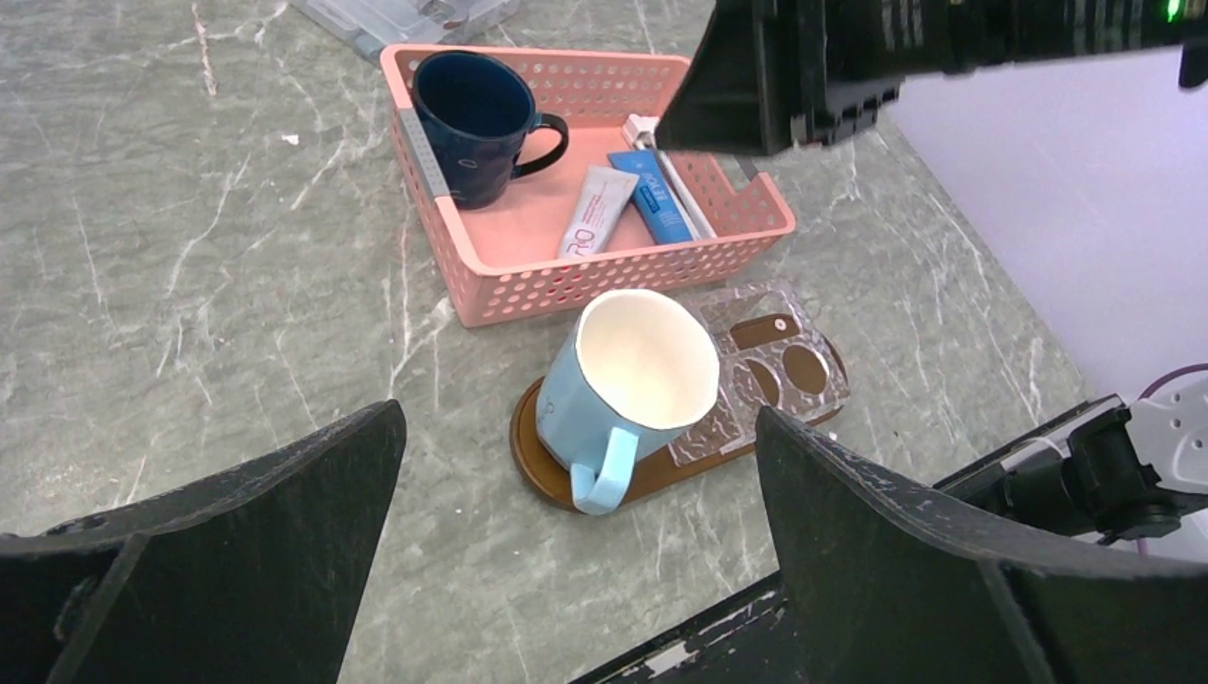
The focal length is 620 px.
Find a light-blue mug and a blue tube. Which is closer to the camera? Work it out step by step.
Light-blue mug: pixel (614, 366), depth ≈ 36.4 cm
Blue tube: pixel (636, 163), depth ≈ 58.7 cm
Compare the depths: 36.4 < 58.7
Answer: light-blue mug
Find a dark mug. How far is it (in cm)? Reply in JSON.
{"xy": [472, 96], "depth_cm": 48.6}
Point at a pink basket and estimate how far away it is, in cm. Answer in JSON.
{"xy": [509, 284], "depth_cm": 39.9}
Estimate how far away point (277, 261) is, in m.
0.421
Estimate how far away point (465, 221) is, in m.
0.494
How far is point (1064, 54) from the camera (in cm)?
19.2
